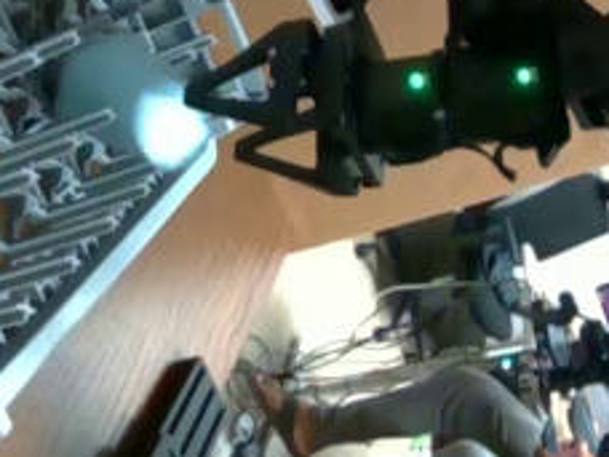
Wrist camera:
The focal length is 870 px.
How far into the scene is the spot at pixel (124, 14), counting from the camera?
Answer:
roughly 27.9 inches
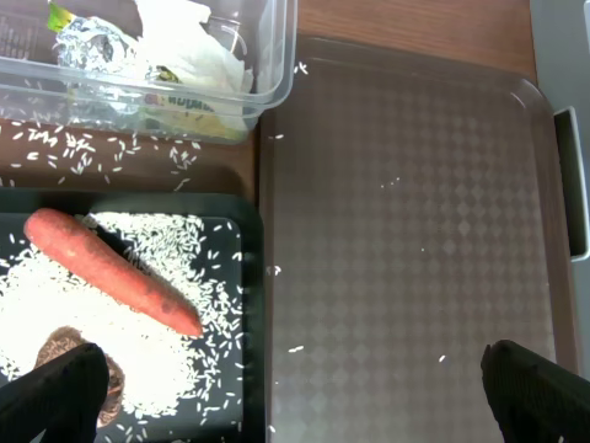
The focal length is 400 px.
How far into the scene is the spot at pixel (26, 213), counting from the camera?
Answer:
roughly 10.8 inches
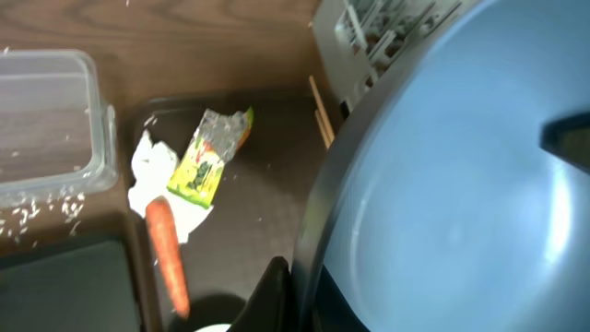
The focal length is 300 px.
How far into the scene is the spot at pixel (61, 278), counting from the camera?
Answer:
roughly 12.5 inches
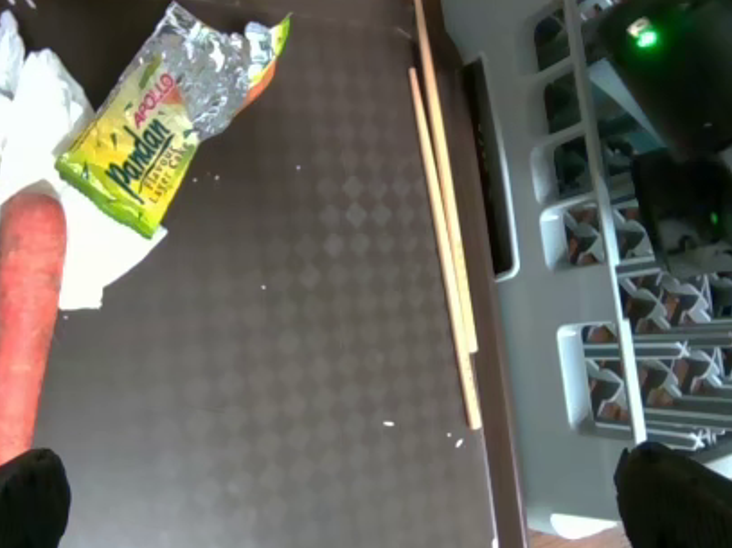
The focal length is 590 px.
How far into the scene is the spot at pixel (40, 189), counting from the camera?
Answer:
roughly 10.0 inches
